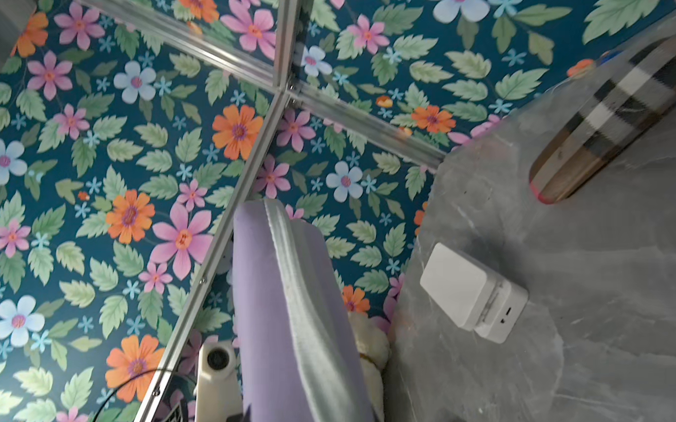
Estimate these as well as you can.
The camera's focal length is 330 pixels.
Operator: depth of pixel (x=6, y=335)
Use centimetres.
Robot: 55.4
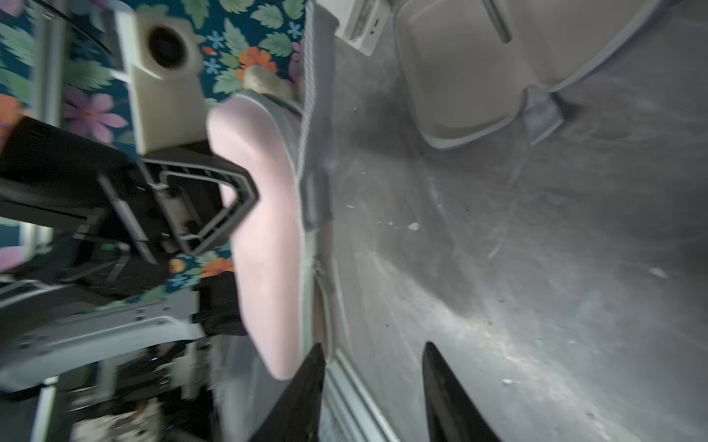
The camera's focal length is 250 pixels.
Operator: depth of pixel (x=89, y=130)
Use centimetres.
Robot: 48.6
